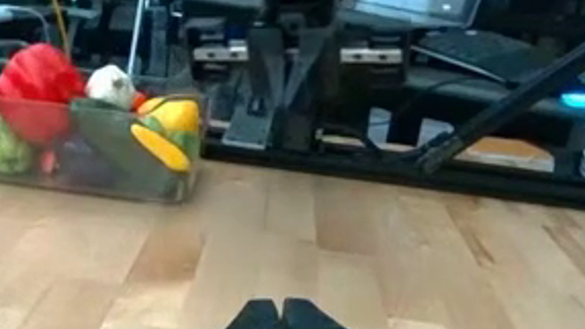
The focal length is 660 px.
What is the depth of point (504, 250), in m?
0.600
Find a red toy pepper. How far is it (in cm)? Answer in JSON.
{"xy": [39, 82], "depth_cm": 60.9}
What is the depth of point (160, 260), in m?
0.511
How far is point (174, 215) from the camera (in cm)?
59.6
